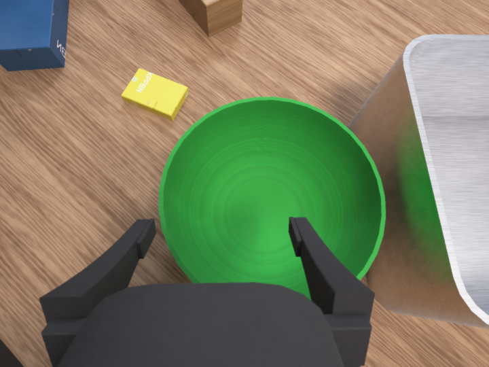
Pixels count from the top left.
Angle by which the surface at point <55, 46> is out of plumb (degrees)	0
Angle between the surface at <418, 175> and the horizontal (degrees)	90
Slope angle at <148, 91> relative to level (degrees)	0
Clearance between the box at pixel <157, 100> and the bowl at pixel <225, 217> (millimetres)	63
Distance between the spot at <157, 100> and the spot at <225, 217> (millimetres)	131
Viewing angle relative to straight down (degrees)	19
